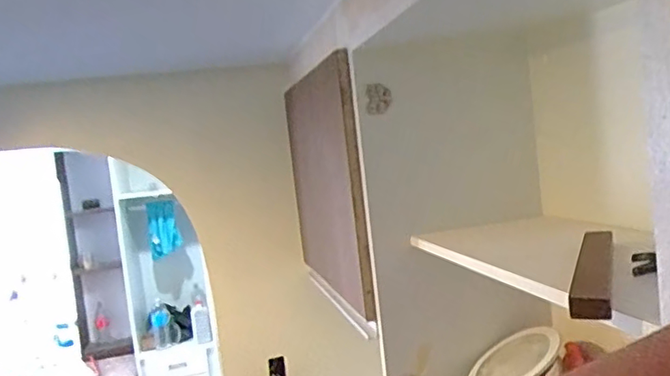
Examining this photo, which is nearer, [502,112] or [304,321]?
[502,112]

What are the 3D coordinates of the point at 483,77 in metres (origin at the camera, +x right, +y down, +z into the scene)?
(0.269, -0.201, 0.995)

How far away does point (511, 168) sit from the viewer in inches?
40.39

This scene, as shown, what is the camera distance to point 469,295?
3.335 feet

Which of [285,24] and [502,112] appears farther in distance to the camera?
[285,24]

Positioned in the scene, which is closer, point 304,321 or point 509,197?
point 509,197

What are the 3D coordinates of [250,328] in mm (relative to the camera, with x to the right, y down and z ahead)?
(-239, 397, 1546)

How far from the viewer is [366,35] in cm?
87.3

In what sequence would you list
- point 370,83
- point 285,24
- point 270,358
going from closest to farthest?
1. point 370,83
2. point 285,24
3. point 270,358

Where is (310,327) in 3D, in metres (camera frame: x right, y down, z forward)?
(-0.071, 0.406, 1.599)

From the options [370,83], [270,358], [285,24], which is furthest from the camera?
[270,358]

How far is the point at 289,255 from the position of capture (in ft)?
5.268

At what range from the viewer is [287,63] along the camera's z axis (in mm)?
1461

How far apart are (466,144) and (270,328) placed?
2.780 feet

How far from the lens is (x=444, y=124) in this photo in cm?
99.3

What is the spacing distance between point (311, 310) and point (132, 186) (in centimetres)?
147.5

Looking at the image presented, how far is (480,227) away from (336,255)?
303 millimetres

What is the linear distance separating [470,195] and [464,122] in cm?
13.5

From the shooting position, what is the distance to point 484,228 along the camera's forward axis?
3.349 ft

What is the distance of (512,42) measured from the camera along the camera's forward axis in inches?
39.11

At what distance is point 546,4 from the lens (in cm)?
96.7

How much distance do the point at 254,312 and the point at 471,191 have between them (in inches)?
31.36

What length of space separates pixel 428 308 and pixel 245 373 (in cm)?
77.5
